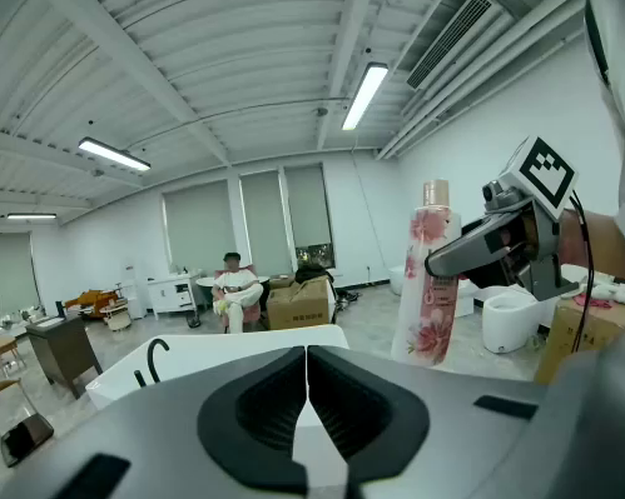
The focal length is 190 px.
<question>Work out which of the bottle at [430, 282] and the point at [238, 165] is closer to the camera.</question>
<answer>The bottle at [430, 282].</answer>
<question>Work out which of the point at [358, 270] and the point at [358, 96] is closer to the camera.</question>
<answer>The point at [358, 96].</answer>
<question>Work out which of the point at [267, 348] and the point at [296, 155] is closer to the camera.</question>
<answer>The point at [267, 348].</answer>
<question>Give me the range from the camera to the point at [168, 305].</question>
<answer>About 9.2 ft.</answer>
<question>Let me check the distance from the bottle at [430, 282] to the point at [356, 228].</question>
<answer>About 11.5 ft.</answer>
